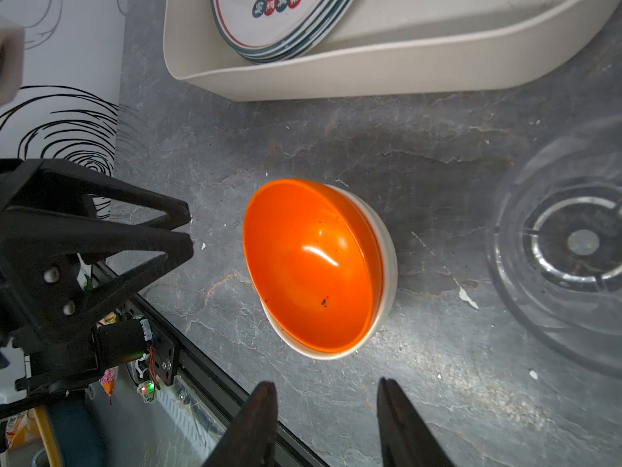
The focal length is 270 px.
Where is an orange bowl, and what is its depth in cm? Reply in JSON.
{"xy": [311, 248], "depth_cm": 20.5}
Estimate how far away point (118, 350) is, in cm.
40.8
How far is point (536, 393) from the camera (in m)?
0.17
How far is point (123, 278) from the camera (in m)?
0.16
